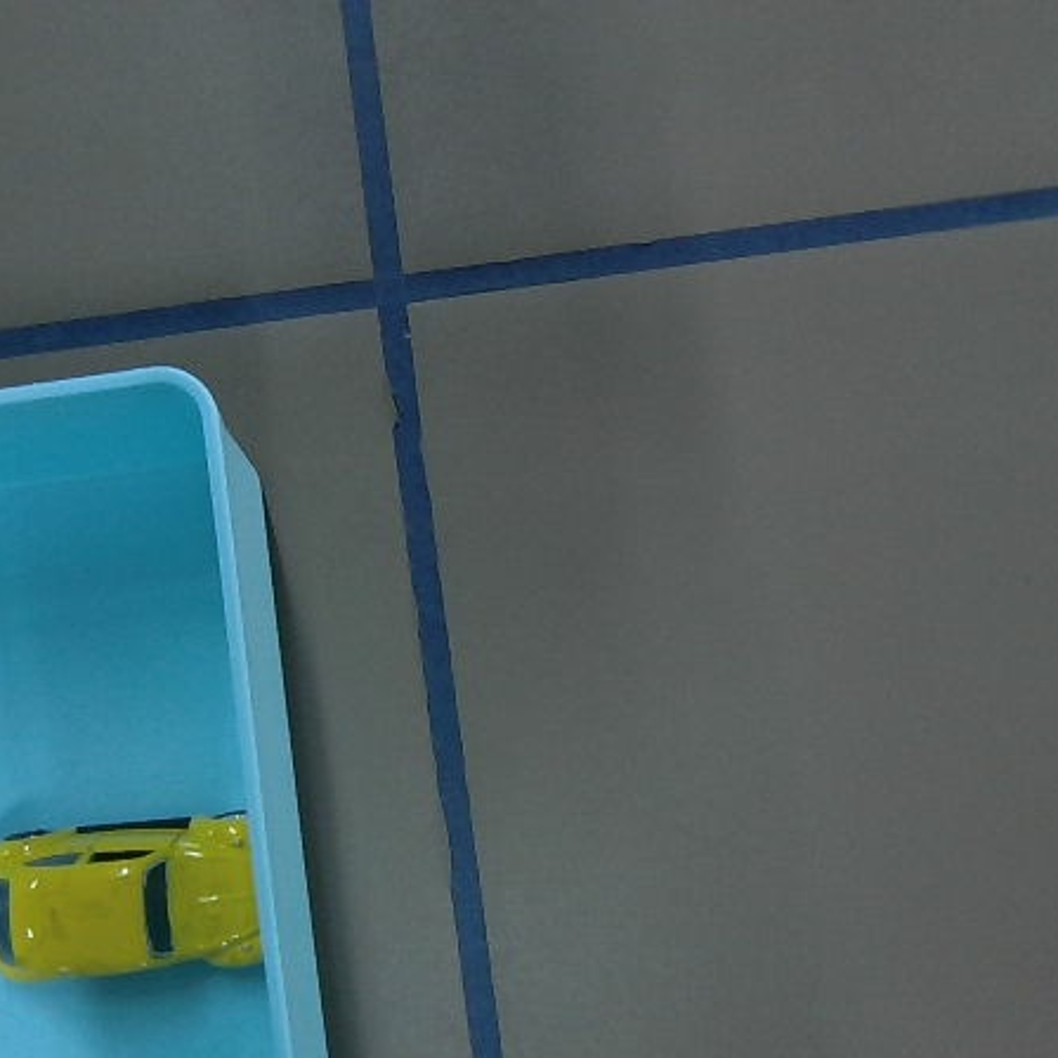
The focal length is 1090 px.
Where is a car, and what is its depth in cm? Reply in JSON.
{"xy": [105, 898], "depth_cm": 33.8}
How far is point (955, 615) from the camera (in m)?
0.374
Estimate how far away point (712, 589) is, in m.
0.376
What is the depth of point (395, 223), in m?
0.381
